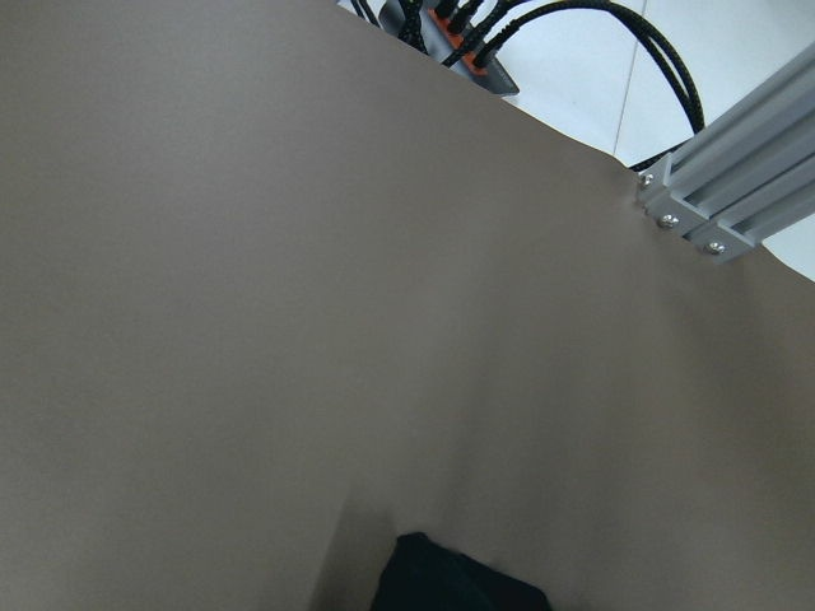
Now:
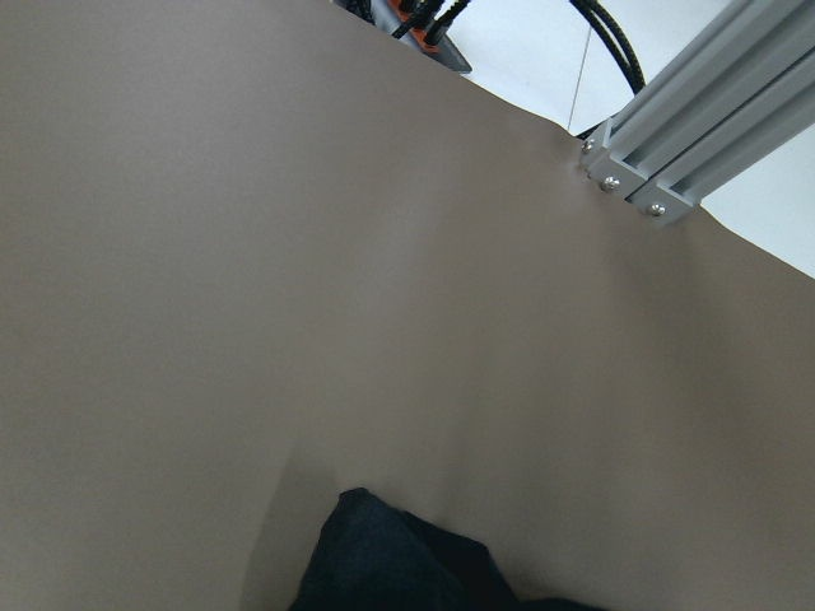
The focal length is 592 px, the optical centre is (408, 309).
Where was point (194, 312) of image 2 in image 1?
[253, 364]
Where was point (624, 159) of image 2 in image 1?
[685, 198]
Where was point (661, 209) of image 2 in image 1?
[720, 247]
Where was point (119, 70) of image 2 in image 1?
[176, 109]
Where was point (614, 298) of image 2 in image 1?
[670, 341]
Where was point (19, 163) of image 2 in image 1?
[80, 210]
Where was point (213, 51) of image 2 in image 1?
[269, 87]
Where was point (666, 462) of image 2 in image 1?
[722, 515]
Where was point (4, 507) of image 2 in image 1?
[70, 571]
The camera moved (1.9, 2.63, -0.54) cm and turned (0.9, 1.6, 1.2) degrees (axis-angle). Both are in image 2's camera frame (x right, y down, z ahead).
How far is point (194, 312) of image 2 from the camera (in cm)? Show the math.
In image 1: (253, 364)
Lens distortion: small
Corrected for the turn = (253, 364) rotated by (-0.9, -1.6, -1.2) degrees = (236, 377)
Disparity in y = 377 - 312 = 65 px
Pixels from centre = 377 - 309 = 68 px
Depth = (focal length * move down - pixels from centre * move ahead) / disparity = (592 * 2.63 - 68 * (-0.54)) / 65 = (1556.96 - (-36.72)) / 65 = 1593.68 / 65 = 24.5 cm
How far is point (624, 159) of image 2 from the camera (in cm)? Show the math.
In image 1: (685, 198)
Lens distortion: small
Corrected for the turn = (685, 198) rotated by (-0.9, -1.6, -1.2) degrees = (662, 203)
Disparity in y = 203 - 159 = 44 px
Pixels from centre = 203 - 309 = -106 px
Depth = (focal length * move down - pixels from centre * move ahead) / disparity = (592 * 2.63 - (-106) * (-0.54)) / 44 = (1556.96 - 57.24) / 44 = 1499.72 / 44 = 34.1 cm
